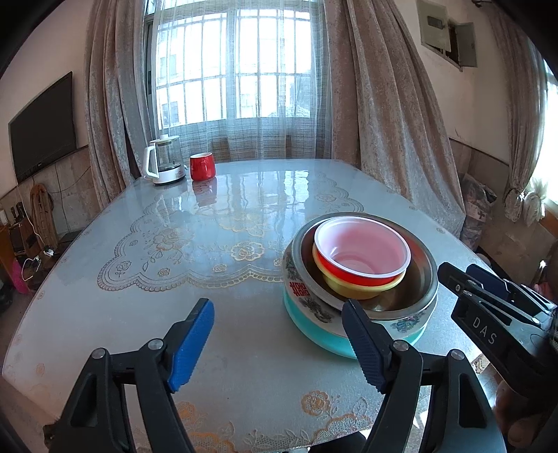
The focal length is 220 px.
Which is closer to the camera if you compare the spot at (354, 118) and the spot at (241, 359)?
the spot at (241, 359)
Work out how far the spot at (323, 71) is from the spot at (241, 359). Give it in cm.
134.4 centimetres
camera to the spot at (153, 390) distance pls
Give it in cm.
4.7 centimetres
